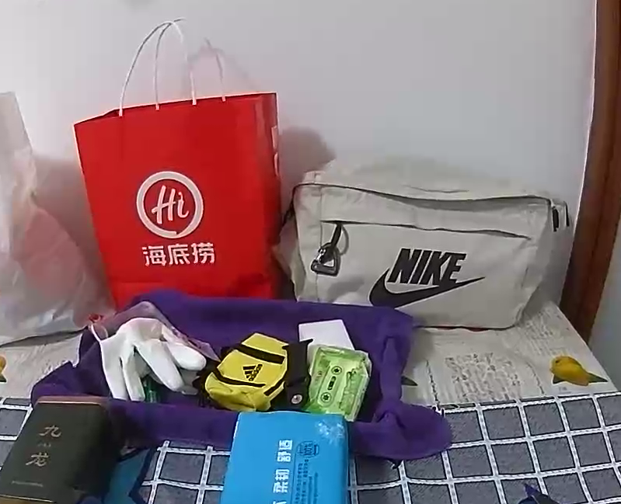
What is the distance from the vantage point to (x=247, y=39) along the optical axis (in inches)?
24.44

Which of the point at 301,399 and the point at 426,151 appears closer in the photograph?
the point at 301,399

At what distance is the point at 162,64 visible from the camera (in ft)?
2.061

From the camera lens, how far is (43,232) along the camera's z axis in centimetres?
54.4

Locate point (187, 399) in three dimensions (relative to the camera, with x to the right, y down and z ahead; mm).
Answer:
(-127, 148, 462)

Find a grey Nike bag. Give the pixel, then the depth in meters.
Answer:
(423, 250), 0.560 meters

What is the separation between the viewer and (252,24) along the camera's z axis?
61.3 centimetres

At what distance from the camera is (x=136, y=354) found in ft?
1.501

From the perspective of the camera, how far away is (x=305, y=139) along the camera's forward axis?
0.679 metres

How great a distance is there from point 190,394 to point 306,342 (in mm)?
133

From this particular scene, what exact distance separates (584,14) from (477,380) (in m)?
0.591

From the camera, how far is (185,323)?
581 mm

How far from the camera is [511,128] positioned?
0.673m

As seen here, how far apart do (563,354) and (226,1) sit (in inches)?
25.29

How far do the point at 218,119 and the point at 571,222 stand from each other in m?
0.579

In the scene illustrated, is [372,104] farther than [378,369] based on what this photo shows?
Yes

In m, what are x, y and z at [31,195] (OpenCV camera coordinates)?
(-0.349, -0.089, 0.533)

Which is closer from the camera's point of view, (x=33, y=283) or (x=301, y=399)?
(x=301, y=399)
